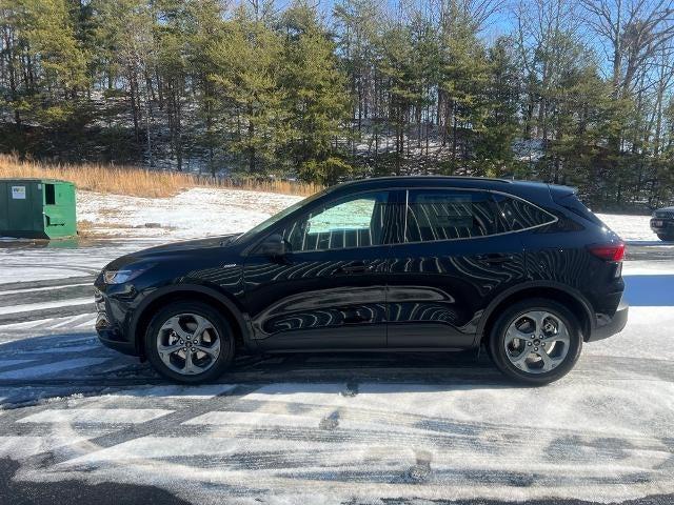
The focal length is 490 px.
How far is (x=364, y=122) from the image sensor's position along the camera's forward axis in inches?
1640

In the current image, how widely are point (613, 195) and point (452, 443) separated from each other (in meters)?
33.7

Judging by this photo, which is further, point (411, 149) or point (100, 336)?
point (411, 149)

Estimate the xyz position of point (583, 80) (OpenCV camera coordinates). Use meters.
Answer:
(16.27, -11.34, 32.44)

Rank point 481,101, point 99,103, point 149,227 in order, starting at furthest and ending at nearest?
point 99,103
point 481,101
point 149,227

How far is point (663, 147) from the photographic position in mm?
30906

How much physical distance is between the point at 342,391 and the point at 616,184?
110ft

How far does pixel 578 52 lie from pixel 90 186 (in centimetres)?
3169

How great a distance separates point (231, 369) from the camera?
14.4ft

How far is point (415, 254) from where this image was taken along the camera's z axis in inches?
154

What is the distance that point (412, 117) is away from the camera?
38812 mm

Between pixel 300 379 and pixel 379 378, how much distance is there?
26.5 inches

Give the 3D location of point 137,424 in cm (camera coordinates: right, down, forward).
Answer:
(-138, 119, 341)

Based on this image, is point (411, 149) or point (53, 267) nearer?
point (53, 267)

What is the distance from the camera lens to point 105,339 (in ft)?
13.5

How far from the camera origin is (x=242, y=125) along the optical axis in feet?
115

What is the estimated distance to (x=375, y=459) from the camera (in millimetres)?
2996

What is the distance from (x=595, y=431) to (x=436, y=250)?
5.44ft

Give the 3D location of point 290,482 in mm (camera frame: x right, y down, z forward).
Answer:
(-265, 1301, 2783)

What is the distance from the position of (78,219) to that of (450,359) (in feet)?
53.4

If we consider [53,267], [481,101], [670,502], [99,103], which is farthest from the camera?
[99,103]

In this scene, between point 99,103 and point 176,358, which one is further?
point 99,103

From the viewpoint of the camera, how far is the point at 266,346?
4.01m
